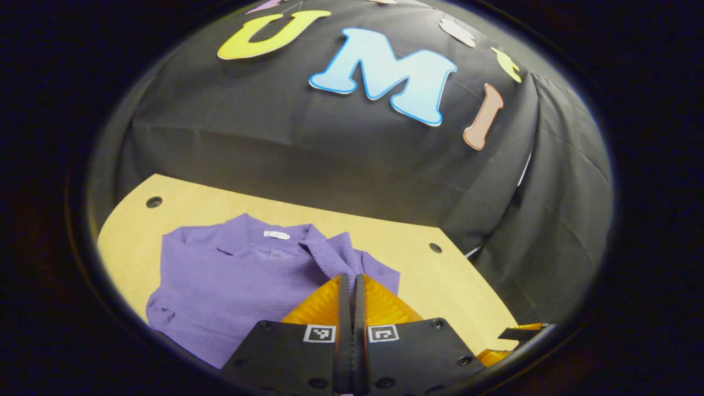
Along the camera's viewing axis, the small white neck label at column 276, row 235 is 35.3 cm out.
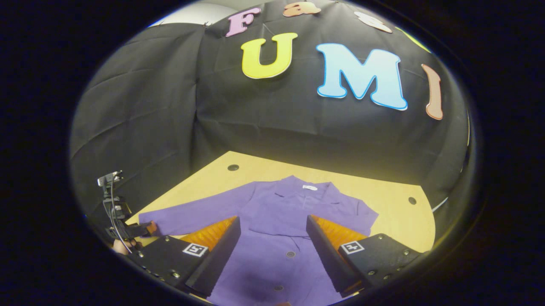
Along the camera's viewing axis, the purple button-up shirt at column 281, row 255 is 22.9 cm out.
